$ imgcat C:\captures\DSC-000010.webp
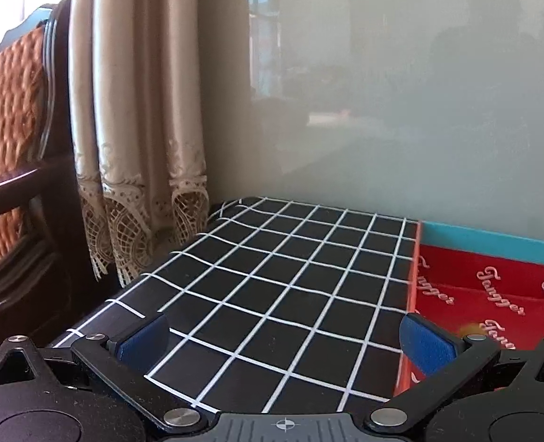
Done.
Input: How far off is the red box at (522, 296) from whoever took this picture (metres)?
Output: Approx. 0.255 m.
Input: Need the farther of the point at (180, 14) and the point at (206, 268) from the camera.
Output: The point at (180, 14).
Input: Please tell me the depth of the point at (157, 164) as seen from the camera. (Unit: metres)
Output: Approx. 0.524 m.
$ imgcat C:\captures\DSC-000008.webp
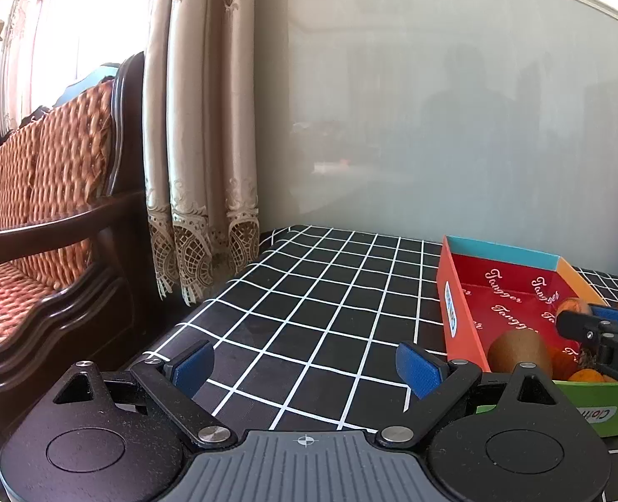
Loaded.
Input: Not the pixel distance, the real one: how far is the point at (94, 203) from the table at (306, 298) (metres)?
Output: Approx. 0.465 m.
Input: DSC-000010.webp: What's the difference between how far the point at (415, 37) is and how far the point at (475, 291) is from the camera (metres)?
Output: Approx. 0.115 m.
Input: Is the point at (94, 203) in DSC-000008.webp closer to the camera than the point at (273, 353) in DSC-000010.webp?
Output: Nope.
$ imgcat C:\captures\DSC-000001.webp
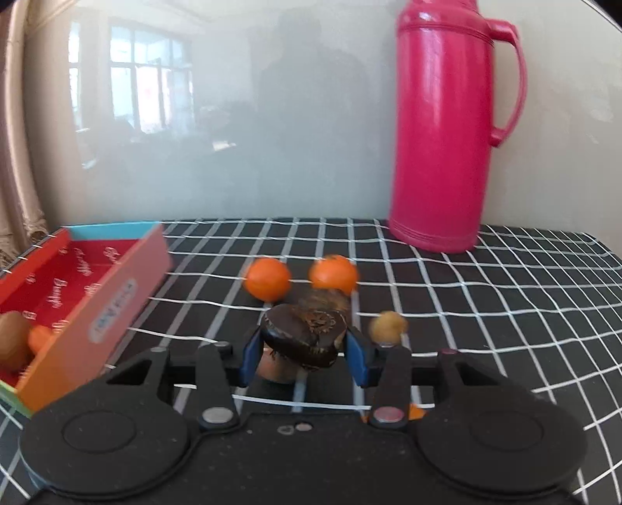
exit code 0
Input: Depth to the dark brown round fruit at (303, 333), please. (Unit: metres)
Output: Approx. 0.120 m.
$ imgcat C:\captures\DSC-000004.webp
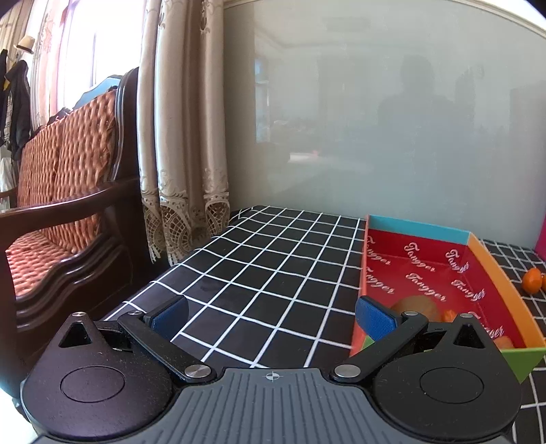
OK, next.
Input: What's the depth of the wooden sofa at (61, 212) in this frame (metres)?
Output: Approx. 0.384 m.
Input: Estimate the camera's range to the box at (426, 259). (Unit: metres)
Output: Approx. 0.323 m.
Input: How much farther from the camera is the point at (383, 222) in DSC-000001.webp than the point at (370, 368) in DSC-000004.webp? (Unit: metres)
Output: 0.346 m.
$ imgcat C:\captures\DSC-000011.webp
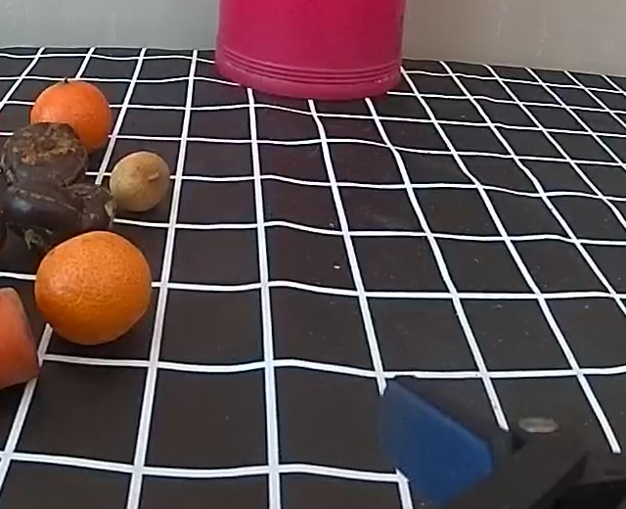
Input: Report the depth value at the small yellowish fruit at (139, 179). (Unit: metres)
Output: Approx. 0.307 m.
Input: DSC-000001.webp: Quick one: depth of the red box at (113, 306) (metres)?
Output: Approx. 0.199 m.
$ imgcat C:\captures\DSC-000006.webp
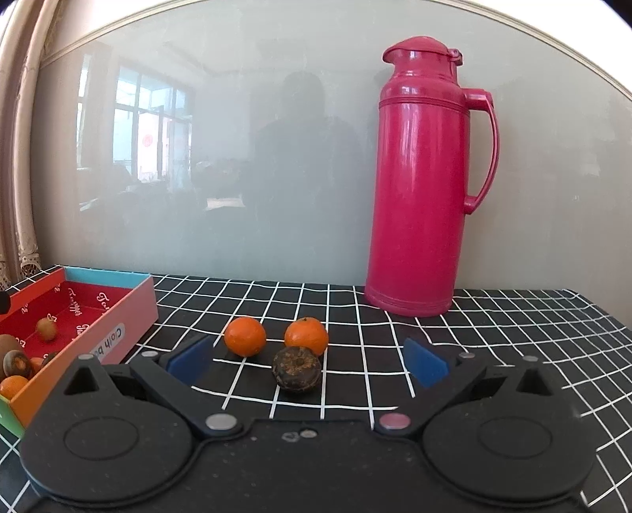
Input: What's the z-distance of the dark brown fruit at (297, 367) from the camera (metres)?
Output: Approx. 0.230 m.
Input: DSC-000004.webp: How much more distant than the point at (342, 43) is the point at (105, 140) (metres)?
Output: Approx. 0.136 m.
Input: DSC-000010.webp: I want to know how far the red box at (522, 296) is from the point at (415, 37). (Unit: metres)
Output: Approx. 0.336 m.
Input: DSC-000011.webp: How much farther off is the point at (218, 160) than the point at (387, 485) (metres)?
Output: Approx. 0.168 m.
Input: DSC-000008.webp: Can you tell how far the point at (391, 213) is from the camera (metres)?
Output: Approx. 0.545 m.
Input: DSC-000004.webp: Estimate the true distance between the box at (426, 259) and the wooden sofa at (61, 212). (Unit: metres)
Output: Approx. 0.661 m.
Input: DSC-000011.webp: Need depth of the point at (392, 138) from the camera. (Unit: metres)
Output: Approx. 0.420 m.
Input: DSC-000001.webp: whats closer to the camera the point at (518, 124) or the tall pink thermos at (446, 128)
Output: The tall pink thermos at (446, 128).
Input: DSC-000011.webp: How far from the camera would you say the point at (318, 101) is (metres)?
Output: Approx. 0.461 m.
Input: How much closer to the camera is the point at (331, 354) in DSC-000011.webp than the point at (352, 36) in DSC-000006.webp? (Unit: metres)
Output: 0.114 m.
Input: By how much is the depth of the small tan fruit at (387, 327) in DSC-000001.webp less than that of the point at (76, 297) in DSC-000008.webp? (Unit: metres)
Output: 0.286 m.
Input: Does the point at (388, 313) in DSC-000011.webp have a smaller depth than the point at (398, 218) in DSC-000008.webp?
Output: Yep.
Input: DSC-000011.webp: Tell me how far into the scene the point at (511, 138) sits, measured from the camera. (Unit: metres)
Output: Approx. 0.439 m.
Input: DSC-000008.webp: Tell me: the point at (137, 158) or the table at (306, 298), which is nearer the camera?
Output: The table at (306, 298).
